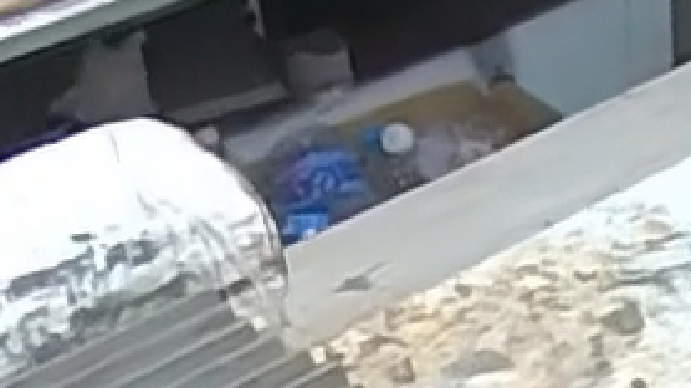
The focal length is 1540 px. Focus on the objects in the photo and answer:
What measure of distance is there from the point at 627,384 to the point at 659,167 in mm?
201

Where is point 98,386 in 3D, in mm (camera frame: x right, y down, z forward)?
(-108, 84, 675)

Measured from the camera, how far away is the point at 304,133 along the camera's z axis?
73.23 inches

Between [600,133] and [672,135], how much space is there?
4.2 cm

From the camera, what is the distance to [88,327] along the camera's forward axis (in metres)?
0.703

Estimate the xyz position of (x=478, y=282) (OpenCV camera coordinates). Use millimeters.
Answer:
(69, 46, 798)

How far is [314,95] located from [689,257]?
1252 millimetres

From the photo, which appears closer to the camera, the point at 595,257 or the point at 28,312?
the point at 28,312

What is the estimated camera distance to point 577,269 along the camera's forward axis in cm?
79.2

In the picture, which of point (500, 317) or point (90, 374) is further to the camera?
point (500, 317)

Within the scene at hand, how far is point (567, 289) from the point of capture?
2.541 feet

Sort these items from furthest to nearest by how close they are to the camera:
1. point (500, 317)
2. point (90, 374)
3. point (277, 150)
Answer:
1. point (277, 150)
2. point (500, 317)
3. point (90, 374)

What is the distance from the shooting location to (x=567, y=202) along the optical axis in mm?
862

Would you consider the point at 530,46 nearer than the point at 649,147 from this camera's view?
No

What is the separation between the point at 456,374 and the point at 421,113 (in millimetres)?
1290

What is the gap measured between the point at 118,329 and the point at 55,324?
2.8 centimetres

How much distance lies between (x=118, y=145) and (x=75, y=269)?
0.371 ft

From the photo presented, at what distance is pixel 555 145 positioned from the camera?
0.902m

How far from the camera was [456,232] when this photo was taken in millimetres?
862

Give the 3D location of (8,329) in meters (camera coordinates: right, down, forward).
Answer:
(-0.150, 0.060, 0.688)

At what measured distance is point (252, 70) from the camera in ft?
6.515

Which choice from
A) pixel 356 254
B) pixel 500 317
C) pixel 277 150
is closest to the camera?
pixel 500 317

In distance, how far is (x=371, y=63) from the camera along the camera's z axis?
6.549 feet
